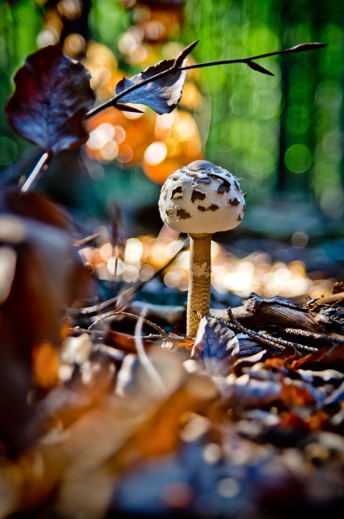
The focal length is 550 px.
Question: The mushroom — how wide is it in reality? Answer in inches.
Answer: 2.0 inches.

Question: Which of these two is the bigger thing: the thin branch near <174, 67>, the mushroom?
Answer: The thin branch.

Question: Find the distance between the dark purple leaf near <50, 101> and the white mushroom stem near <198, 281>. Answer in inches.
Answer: 6.3 inches.

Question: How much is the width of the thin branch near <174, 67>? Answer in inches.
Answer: 0.1 inches.

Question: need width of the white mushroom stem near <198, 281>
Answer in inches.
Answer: 0.6 inches.

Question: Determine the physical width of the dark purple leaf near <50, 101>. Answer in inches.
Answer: 2.0 inches.

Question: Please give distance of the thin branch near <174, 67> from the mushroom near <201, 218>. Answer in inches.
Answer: 3.8 inches.

